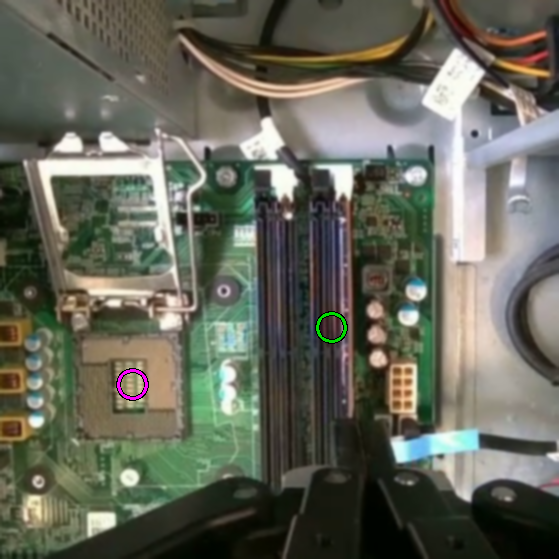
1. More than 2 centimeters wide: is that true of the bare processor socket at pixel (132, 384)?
Yes.
